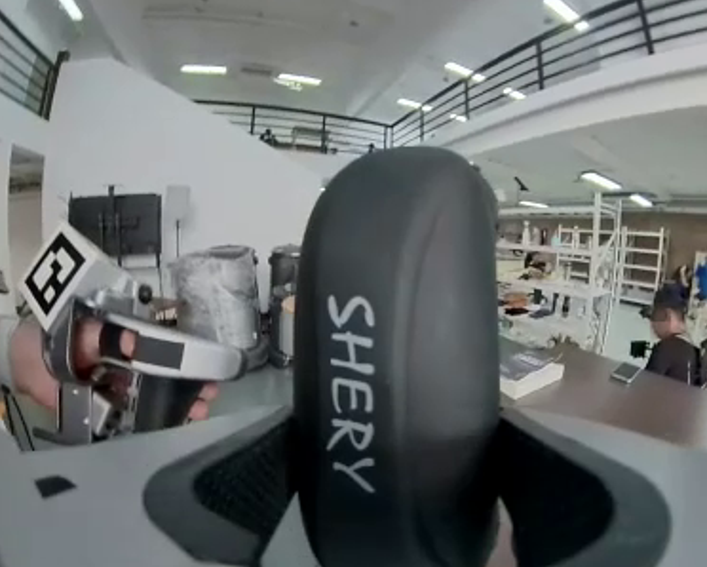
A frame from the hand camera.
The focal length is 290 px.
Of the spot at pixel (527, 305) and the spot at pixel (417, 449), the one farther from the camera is the spot at pixel (527, 305).
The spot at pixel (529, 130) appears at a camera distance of 8 feet.
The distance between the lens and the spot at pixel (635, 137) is 7 feet.
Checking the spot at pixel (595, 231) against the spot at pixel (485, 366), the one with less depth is the spot at pixel (485, 366).
